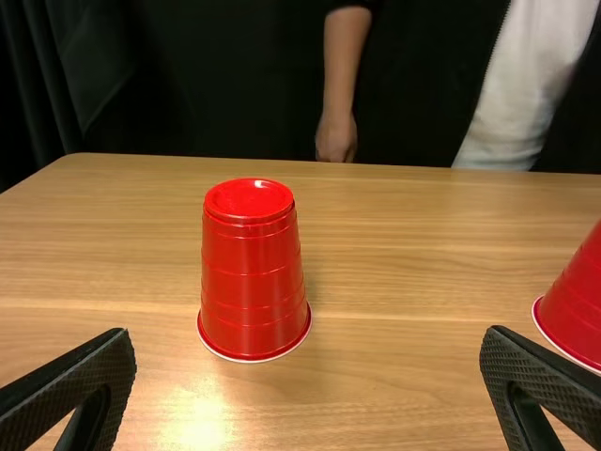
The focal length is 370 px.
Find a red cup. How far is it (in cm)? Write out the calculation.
Position in the image: (255, 312)
Endpoints: (254, 178), (254, 362)
Span in the image = 362 - 178 = 184 px
Physical span ≈ 13.4 cm
Distance from the camera = focal length × physical span / span in the image = 370 × 13.4 / 184 = 26.9 cm
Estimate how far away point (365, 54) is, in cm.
60.8
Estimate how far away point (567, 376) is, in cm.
6.2
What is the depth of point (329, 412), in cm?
23.8
